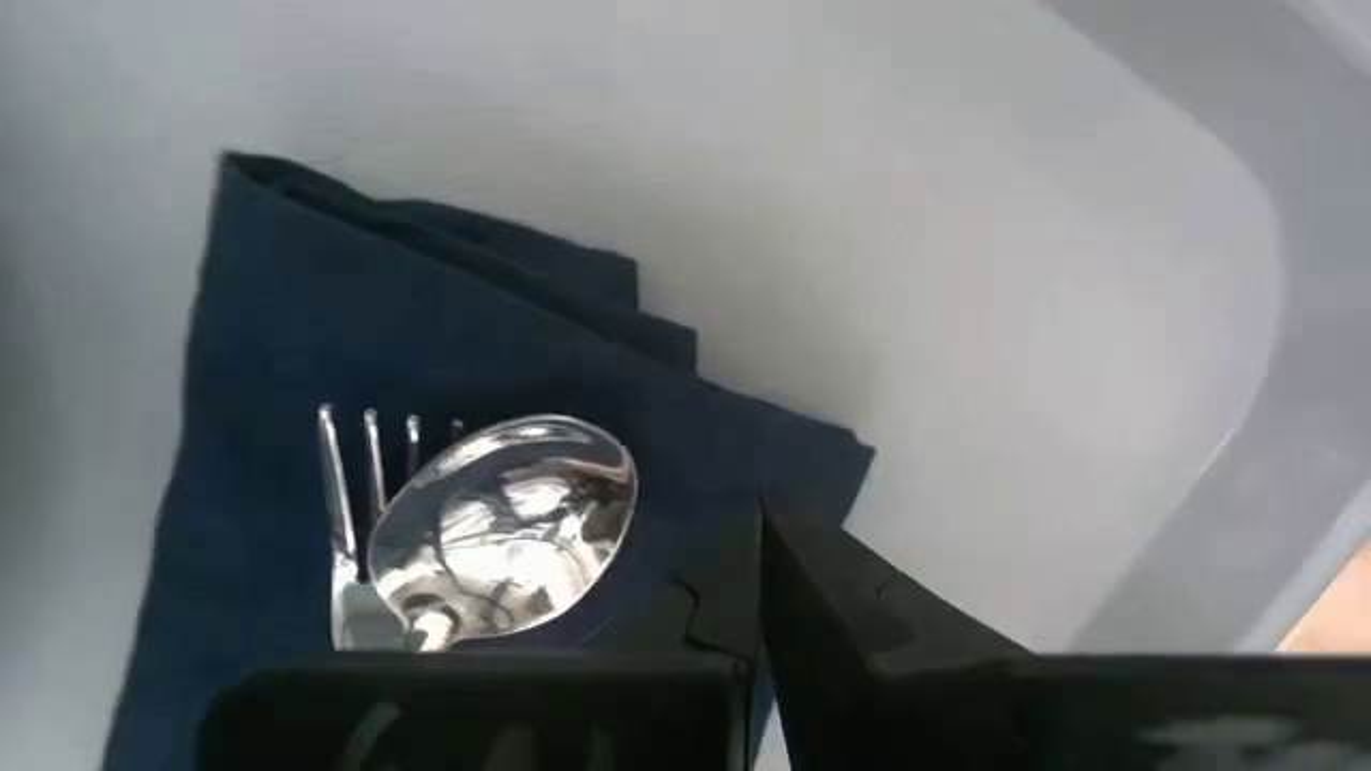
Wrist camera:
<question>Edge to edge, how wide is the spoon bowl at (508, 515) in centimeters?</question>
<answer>The spoon bowl at (508, 515) has a width of 4.8cm.</answer>
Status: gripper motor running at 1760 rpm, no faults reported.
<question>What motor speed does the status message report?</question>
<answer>1760 rpm</answer>
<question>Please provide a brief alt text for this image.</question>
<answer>Spoon and fork on dark folded cloth</answer>
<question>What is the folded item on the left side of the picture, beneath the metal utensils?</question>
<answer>A dark blue cloth</answer>
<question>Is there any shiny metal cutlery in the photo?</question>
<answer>Yes, there is.</answer>
